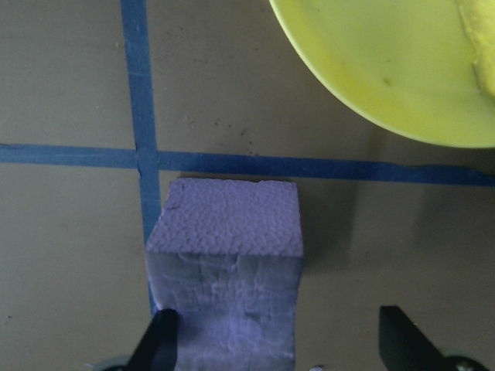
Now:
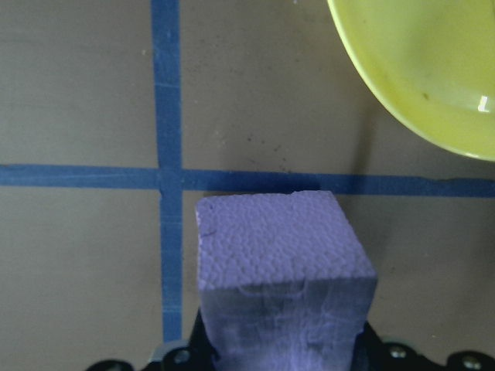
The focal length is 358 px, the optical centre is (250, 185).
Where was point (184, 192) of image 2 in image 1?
[160, 172]
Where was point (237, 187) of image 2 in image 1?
[209, 168]
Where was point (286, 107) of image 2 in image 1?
[249, 93]
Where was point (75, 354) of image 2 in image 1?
[75, 315]
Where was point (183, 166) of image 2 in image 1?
[158, 148]
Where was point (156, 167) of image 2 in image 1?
[134, 148]
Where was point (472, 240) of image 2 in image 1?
[449, 228]
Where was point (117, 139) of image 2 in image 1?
[98, 123]
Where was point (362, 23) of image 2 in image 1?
[314, 12]
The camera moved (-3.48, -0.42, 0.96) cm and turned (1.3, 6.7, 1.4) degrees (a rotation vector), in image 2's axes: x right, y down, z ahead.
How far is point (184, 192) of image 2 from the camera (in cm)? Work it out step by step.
Same point in image 1: (160, 172)
Lens distortion: small
Corrected for the turn = (160, 172) rotated by (-1.3, -6.7, -1.4) degrees = (114, 183)
Disparity in x = 114 - 184 = -70 px
Pixels from centre = 114 - 250 = -136 px
Depth = (focal length * move right - pixels from centre * move ahead) / disparity = (358 * (-3.48) - (-136) * 0.96) / (-70) = (-1245.84 - (-130.56)) / (-70) = -1115.28 / (-70) = 15.9 cm
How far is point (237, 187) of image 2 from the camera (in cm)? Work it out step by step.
Same point in image 1: (209, 168)
Lens distortion: small
Corrected for the turn = (209, 168) rotated by (-1.3, -6.7, -1.4) degrees = (166, 177)
Disparity in x = 166 - 237 = -71 px
Pixels from centre = 166 - 250 = -84 px
Depth = (focal length * move right - pixels from centre * move ahead) / disparity = (358 * (-3.48) - (-84) * 0.96) / (-71) = (-1245.84 - (-80.64)) / (-71) = -1165.2 / (-71) = 16.4 cm
